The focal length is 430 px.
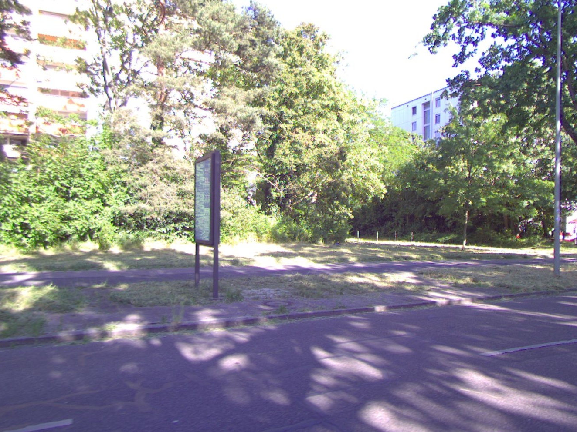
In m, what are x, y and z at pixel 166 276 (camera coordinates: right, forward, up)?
(-3.32, 11.55, -1.58)

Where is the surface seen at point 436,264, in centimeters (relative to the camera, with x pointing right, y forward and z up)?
(549, 1604, -173)

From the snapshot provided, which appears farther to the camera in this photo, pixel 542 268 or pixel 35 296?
pixel 542 268

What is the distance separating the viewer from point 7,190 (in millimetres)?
17435

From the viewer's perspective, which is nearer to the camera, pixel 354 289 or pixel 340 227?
pixel 354 289

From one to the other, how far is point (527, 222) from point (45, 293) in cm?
4014

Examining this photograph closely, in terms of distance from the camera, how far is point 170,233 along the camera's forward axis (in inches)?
805

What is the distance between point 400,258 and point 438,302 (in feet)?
28.2

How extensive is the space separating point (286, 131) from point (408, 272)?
1810cm

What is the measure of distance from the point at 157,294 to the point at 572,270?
1231 centimetres

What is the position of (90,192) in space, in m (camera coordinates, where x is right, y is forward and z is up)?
(-8.88, 19.11, 1.02)

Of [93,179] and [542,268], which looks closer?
[542,268]

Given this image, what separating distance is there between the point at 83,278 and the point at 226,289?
412 cm

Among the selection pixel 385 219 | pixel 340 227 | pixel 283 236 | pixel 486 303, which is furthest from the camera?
pixel 385 219

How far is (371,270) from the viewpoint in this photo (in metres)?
13.4

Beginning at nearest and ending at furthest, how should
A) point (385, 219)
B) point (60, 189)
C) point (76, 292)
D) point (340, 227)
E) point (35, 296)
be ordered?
point (35, 296), point (76, 292), point (60, 189), point (340, 227), point (385, 219)

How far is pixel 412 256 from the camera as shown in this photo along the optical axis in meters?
18.9

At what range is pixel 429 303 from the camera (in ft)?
31.0

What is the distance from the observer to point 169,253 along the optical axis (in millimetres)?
16773

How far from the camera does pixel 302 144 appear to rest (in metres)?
29.2

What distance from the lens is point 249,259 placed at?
15753 millimetres

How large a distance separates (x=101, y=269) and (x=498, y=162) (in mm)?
22645

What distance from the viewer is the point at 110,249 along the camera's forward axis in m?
18.0
